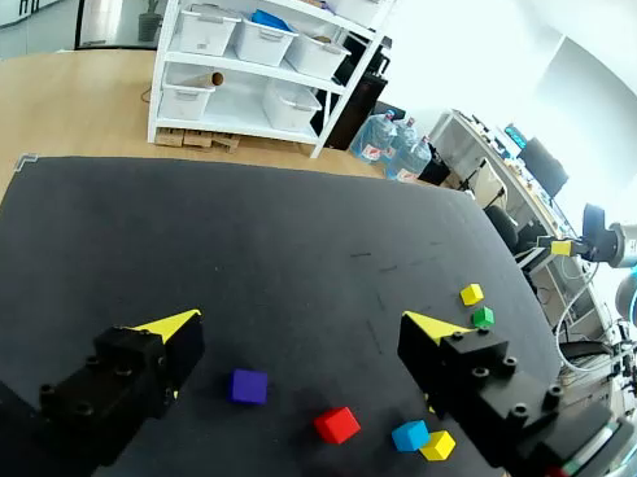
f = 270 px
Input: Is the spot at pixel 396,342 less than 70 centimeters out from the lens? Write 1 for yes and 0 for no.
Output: 1
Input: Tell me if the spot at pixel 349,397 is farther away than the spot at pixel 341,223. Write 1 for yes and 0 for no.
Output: 0
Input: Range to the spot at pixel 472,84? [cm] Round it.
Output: 233 centimeters
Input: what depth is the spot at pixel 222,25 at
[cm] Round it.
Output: 93 centimeters
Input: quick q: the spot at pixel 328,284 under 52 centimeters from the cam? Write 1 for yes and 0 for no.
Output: 1
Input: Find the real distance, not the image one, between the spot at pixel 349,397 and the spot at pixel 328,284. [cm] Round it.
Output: 15 centimeters
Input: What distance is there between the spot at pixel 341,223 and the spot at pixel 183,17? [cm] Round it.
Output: 123 centimeters
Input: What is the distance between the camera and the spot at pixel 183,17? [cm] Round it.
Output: 82 centimeters
